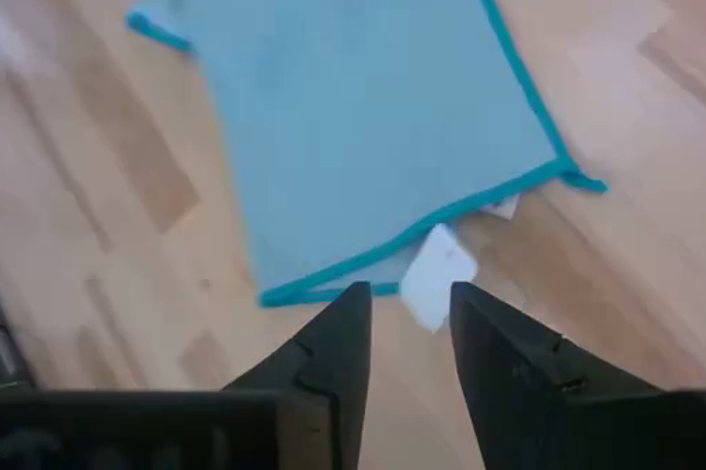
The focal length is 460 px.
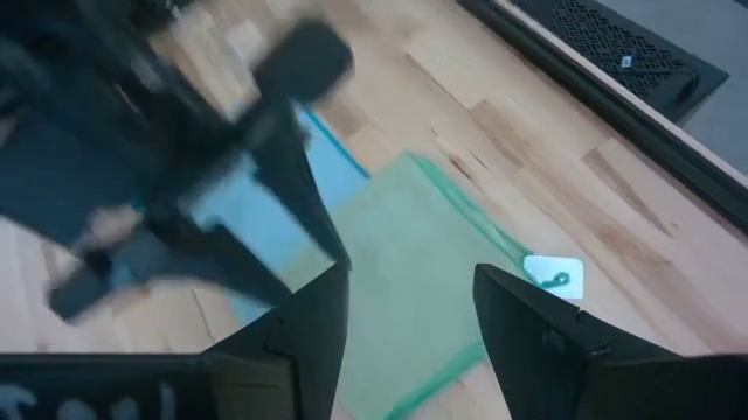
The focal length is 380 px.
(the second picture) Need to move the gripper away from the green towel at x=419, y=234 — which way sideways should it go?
left
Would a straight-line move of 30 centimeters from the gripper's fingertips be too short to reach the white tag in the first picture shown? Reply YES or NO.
NO
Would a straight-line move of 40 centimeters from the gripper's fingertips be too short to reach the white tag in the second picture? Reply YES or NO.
NO
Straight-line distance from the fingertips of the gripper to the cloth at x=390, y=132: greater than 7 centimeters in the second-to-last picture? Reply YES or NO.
YES
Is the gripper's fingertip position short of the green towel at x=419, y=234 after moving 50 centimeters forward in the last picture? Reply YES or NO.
NO
